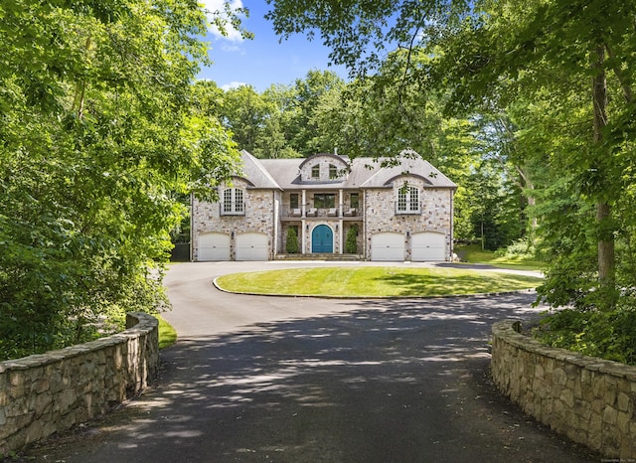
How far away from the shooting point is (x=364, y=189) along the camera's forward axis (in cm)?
3838

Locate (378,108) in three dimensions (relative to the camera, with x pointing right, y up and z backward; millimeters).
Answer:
(1272, 2596, -9828)

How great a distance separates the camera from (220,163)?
39.8 ft

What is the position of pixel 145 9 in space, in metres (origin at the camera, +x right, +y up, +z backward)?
(-3.88, 4.99, -10.45)

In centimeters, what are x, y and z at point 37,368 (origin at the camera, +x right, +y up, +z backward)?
(-311, -152, -515)

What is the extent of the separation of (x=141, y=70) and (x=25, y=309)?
535 cm

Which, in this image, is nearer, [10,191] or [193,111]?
[10,191]

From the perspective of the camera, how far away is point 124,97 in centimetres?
1067

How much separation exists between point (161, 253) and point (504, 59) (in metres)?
9.40

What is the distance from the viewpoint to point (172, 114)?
10750 millimetres

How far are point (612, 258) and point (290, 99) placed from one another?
60.5 meters

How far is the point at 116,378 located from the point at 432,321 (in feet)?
32.6

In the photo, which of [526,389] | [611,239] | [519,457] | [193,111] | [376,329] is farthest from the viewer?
[376,329]

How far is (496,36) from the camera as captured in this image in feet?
26.6

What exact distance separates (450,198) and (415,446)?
33778mm

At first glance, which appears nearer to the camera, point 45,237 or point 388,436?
point 388,436

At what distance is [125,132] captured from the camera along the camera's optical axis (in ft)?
31.1

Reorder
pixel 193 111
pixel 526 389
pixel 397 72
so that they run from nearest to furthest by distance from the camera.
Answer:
pixel 526 389 < pixel 397 72 < pixel 193 111

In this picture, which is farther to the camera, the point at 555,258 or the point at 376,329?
the point at 376,329

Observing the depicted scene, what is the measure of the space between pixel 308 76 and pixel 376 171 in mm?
32437

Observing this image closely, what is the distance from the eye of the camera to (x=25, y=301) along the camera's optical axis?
22.3ft

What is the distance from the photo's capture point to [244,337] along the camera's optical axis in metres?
12.2

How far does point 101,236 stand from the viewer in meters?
8.18
